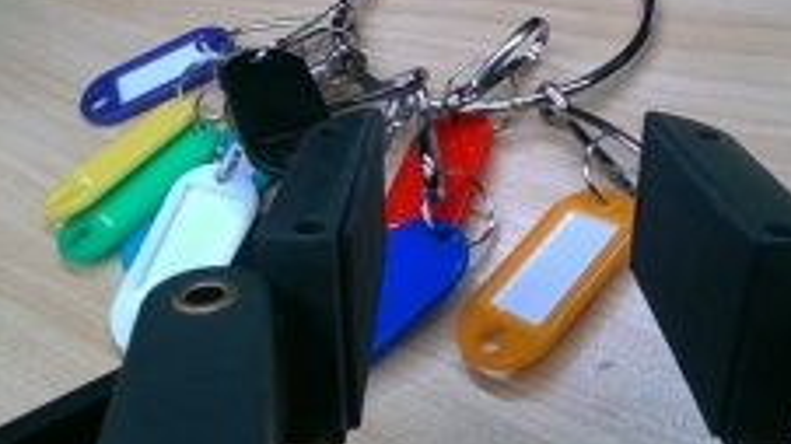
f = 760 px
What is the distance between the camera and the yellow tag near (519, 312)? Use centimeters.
Looks like 14.8 cm.

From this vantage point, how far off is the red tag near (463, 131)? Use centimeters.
17.8 cm.

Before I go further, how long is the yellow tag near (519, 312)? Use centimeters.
4.8 cm.

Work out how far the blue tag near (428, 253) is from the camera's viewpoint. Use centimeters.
It's about 15.5 cm away.

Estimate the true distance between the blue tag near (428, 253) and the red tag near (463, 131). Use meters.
About 0.035 m, straight-line.

